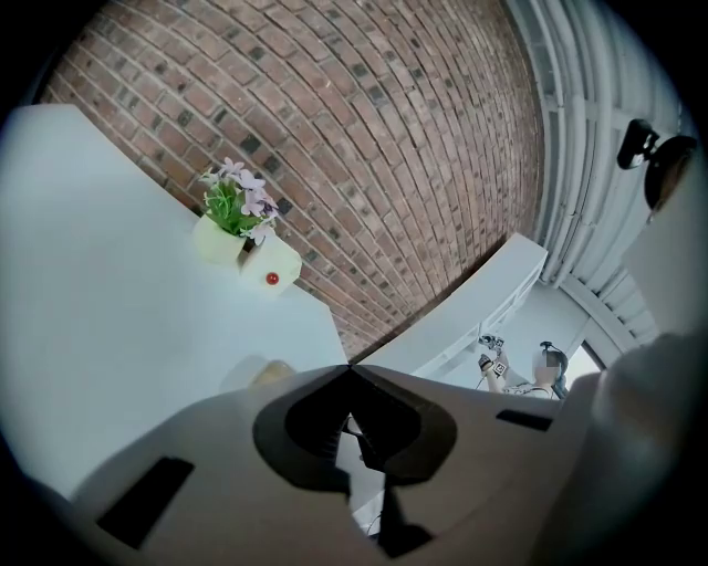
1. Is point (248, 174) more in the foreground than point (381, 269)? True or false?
true
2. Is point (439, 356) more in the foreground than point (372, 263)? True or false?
false
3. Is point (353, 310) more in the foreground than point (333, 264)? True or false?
false
